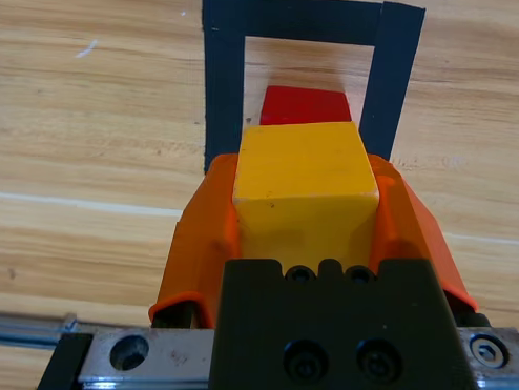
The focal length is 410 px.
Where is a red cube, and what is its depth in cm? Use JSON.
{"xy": [305, 106], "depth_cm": 19.2}
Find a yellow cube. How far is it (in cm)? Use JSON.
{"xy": [305, 163], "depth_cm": 12.3}
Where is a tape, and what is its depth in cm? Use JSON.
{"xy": [223, 86], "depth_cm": 21.0}
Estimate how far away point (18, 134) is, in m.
0.229
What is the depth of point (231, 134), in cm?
22.3
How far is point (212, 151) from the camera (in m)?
0.229
